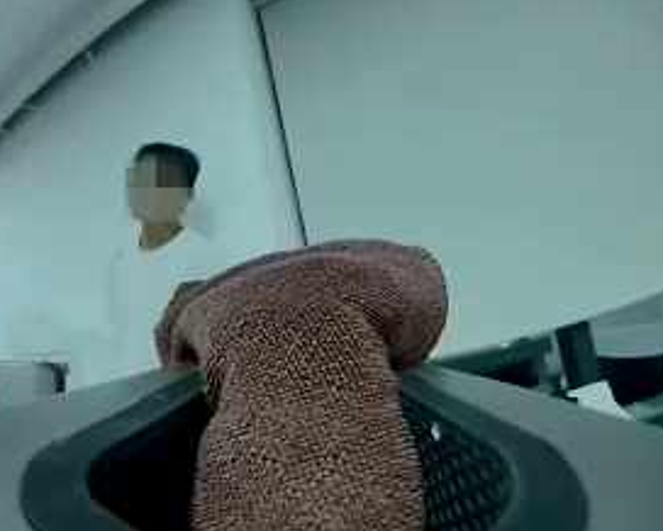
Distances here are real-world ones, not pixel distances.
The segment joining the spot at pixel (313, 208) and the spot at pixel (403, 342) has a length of 46 inches.
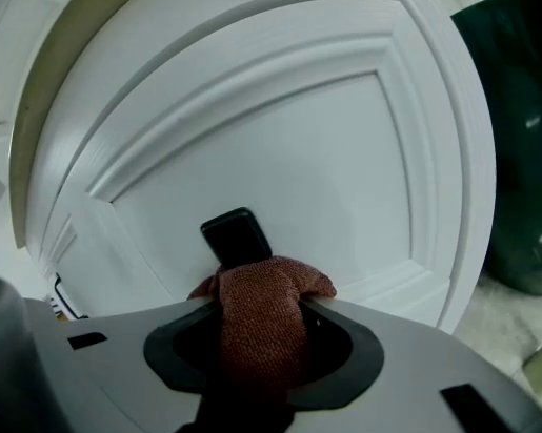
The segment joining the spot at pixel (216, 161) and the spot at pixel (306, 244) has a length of 3 inches.
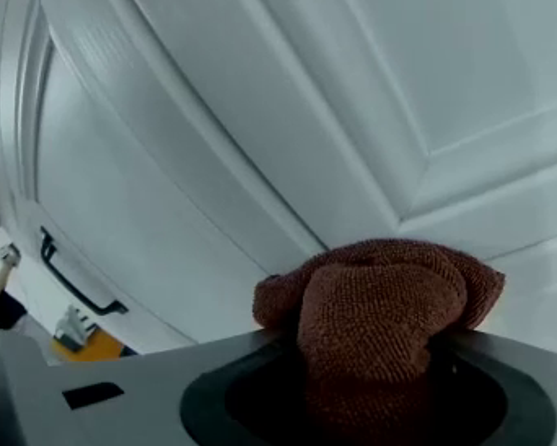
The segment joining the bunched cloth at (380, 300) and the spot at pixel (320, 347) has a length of 1 inch.
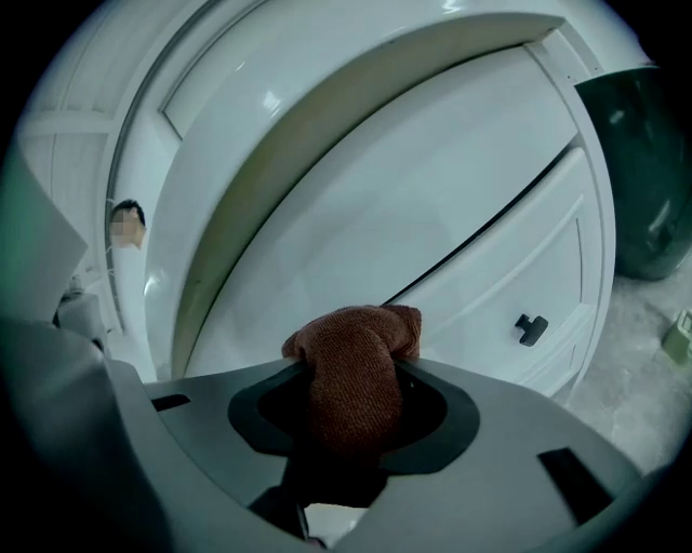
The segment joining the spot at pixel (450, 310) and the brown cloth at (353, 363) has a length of 3 inches.
